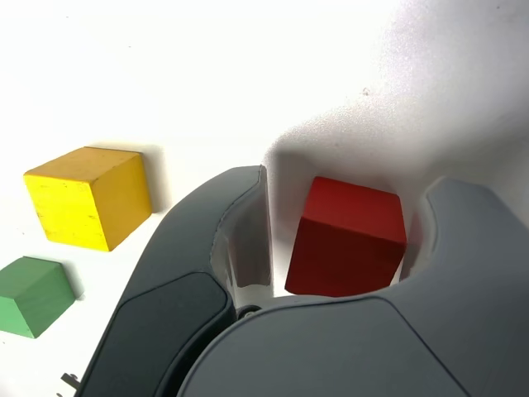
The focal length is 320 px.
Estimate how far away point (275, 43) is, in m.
0.13
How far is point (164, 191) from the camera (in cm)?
18.7
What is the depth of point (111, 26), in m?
0.15
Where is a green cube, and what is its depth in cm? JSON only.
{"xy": [33, 294], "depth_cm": 22.8}
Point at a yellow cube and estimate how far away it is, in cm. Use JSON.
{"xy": [87, 198], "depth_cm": 15.0}
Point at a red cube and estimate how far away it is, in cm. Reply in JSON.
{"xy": [347, 236], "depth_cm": 11.7}
